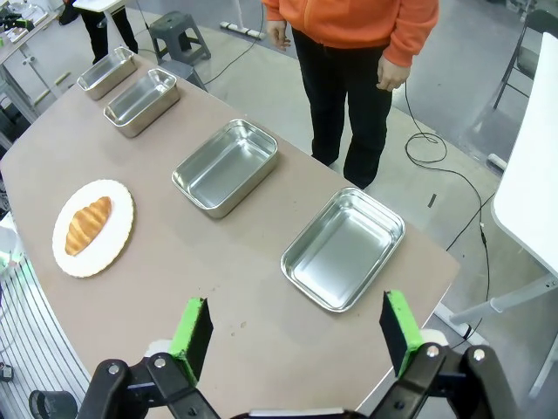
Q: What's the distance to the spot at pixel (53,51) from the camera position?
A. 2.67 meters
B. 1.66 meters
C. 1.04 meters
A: A.
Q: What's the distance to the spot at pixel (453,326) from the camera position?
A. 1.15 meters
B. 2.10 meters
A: A.
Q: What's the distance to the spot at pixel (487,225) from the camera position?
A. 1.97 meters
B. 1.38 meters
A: B.
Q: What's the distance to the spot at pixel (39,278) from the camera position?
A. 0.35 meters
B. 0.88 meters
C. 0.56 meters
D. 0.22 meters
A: C.
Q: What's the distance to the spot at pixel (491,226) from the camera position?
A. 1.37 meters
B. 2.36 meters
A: A.
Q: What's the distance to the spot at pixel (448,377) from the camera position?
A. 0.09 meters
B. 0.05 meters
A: A.
